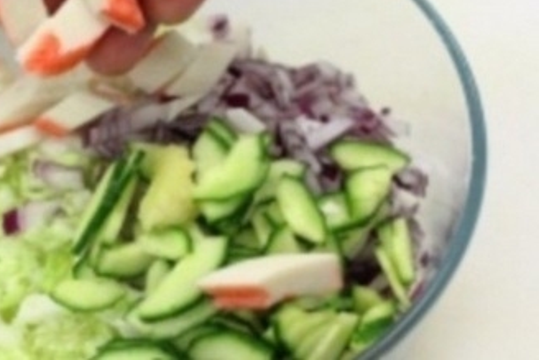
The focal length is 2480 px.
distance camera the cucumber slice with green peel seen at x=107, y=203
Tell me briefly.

82.5 centimeters.

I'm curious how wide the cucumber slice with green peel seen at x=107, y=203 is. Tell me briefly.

roughly 1.2 centimeters

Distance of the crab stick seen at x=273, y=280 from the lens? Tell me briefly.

Somewhere near 78.3 centimeters.

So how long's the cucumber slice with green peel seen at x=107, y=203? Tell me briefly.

Estimated 4.0 centimeters.

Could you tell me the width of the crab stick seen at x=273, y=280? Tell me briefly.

Maybe 1.5 centimeters.

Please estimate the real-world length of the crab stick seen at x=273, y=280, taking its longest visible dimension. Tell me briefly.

around 4.5 centimeters

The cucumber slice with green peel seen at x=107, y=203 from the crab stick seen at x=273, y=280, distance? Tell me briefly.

They're about 7.0 centimeters apart.

